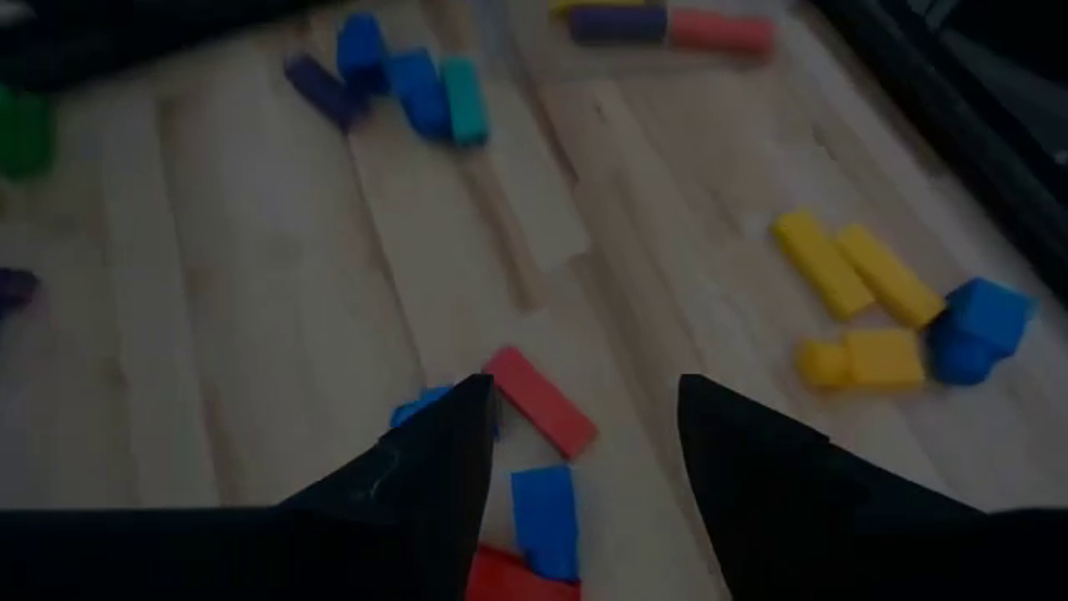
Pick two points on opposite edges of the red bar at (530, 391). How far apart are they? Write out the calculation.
True size ≈ 7.5 cm
Endpoints: (495, 356), (584, 445)
Size in the image = √((584 − 495)² + (445 − 356)²) = 126 px
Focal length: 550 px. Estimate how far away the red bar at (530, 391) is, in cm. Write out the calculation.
Distance = focal length × true size ÷ size in the image = 550 × 7.5 ÷ 126 = 32.7 cm
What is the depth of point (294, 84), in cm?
42.6
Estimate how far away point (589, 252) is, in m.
0.368
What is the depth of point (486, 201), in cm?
38.7
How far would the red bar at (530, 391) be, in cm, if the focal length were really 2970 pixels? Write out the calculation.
Distance = focal length × true size ÷ size in the image = 2970 × 7.5 ÷ 126 = 176.8 cm
